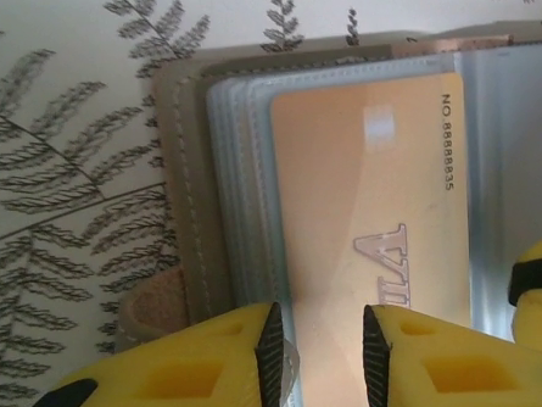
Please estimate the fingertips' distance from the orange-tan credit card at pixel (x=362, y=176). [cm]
approx. 3 cm
